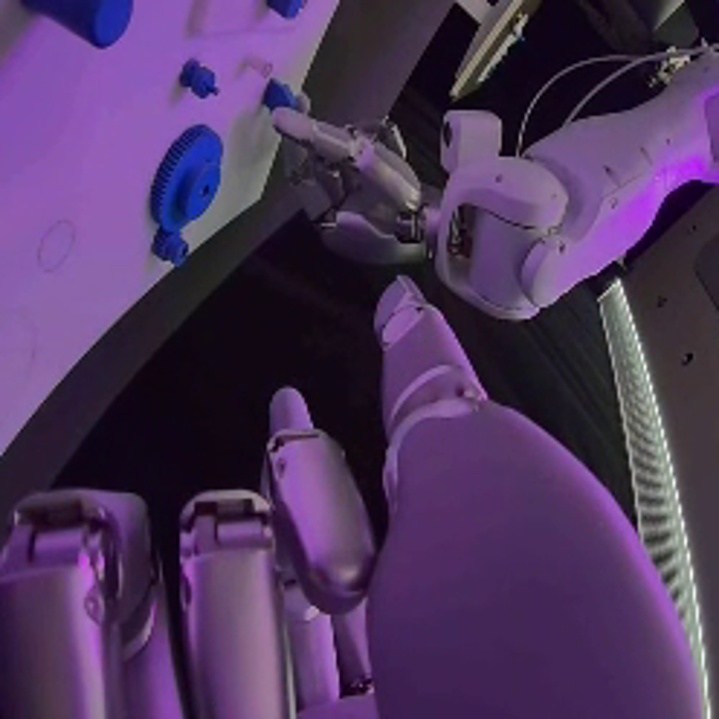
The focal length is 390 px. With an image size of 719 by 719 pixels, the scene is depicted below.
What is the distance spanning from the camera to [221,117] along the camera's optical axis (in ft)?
0.850

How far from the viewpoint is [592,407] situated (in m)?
1.705

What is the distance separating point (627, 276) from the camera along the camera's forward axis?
2.525 meters

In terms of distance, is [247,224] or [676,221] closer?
[247,224]

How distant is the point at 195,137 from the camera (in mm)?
230

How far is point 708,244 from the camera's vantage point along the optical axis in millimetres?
1864

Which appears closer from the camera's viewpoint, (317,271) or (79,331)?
(79,331)

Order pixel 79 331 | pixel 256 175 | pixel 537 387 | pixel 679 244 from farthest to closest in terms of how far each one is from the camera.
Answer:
pixel 679 244 → pixel 537 387 → pixel 256 175 → pixel 79 331

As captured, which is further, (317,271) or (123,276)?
(317,271)

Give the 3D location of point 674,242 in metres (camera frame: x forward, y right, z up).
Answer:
(2.197, 2.164, 0.786)

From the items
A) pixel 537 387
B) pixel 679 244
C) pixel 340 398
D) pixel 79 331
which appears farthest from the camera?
pixel 679 244

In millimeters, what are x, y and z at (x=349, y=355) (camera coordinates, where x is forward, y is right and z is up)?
(825, -22, 7)

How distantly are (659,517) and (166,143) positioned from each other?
203.0 cm

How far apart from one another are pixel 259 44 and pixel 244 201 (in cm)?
16.1

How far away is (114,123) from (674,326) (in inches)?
103.53

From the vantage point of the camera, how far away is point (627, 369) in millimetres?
2107

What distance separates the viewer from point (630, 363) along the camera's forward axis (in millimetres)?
2106

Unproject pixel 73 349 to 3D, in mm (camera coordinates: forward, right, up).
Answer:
(228, -190, 14)

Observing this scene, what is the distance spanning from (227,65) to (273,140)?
0.472 feet

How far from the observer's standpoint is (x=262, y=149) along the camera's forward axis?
0.354 meters

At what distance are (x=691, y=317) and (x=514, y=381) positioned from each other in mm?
1473

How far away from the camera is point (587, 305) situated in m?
2.473

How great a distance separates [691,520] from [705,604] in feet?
1.103
